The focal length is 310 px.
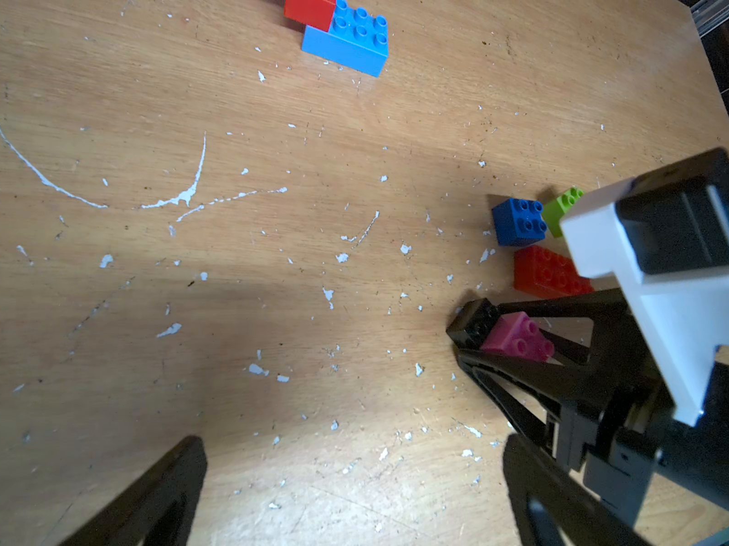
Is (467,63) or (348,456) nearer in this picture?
(348,456)

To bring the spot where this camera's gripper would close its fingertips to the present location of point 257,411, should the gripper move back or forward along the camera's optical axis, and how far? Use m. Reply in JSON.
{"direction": "forward", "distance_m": 0.069}

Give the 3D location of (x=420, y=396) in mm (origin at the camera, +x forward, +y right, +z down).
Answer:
(205, 36, 77)

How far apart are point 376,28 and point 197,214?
7.49 inches

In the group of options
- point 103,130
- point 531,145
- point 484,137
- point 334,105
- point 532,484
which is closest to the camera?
point 532,484

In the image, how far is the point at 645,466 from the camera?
0.13 m

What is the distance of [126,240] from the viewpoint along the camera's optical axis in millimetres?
155

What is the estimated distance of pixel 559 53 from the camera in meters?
0.37

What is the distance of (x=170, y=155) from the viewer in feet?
0.57

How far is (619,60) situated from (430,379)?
1.631 ft

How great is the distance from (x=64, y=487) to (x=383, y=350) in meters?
0.17

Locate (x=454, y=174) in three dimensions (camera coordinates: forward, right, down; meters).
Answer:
(0.262, 0.074, -0.076)

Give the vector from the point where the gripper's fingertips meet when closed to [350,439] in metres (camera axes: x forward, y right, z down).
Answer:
(0.086, -0.003, 0.041)

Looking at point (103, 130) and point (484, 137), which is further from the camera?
point (484, 137)

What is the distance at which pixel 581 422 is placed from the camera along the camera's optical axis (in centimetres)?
14.5

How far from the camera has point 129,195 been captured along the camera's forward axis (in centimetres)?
16.0

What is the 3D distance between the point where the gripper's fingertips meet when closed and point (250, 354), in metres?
0.09

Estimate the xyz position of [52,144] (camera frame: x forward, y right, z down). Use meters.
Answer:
(0.151, -0.163, -0.063)

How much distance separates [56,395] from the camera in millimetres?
131

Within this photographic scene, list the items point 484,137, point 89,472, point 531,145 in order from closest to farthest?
point 89,472, point 484,137, point 531,145

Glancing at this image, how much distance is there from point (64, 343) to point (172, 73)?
0.514 ft

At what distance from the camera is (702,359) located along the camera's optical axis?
125 mm

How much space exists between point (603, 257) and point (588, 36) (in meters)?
0.44

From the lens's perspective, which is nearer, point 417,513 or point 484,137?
point 417,513

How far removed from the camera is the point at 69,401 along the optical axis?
13.2cm

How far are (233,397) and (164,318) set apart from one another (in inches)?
2.10

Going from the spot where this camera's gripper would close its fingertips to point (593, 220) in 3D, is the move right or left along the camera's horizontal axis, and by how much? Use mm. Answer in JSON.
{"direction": "right", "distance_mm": 97}
